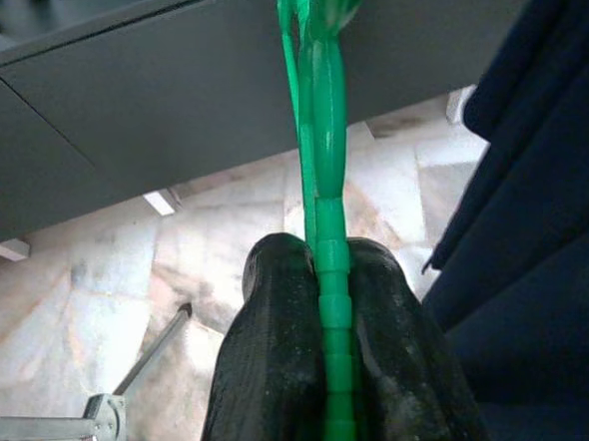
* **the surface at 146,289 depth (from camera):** 90.1 cm
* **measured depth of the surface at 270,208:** 93.6 cm
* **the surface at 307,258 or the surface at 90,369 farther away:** the surface at 90,369
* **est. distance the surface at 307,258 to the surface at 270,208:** 86.0 cm
